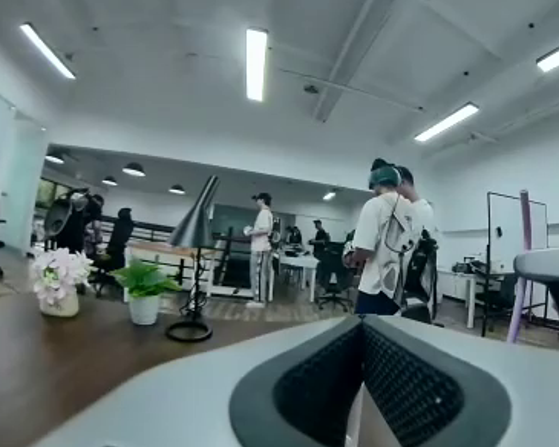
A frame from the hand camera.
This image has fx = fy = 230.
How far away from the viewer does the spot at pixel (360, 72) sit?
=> 2.52m
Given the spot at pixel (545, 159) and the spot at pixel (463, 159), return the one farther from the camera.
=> the spot at pixel (463, 159)
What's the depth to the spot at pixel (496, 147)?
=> 2.52m
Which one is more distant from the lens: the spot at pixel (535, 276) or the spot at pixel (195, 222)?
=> the spot at pixel (195, 222)
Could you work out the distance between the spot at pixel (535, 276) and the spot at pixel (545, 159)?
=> 3.81m
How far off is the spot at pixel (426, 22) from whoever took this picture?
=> 1.56m
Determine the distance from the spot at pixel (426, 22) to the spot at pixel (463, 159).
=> 2.75m
